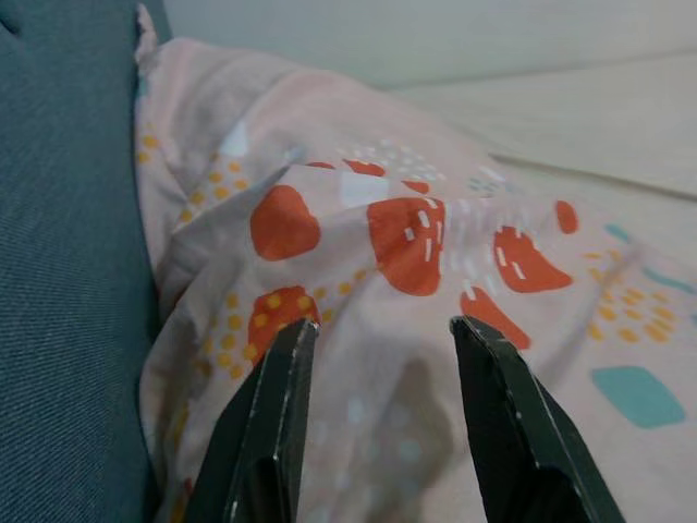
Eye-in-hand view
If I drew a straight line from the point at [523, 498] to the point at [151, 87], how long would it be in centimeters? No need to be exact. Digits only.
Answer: 34
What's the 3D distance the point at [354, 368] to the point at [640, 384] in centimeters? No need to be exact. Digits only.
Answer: 10
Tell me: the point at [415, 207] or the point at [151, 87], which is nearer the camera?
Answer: point at [415, 207]
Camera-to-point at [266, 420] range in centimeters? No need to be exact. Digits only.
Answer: 7
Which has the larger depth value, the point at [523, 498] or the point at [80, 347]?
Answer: point at [80, 347]
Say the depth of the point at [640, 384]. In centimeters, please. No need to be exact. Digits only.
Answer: 16
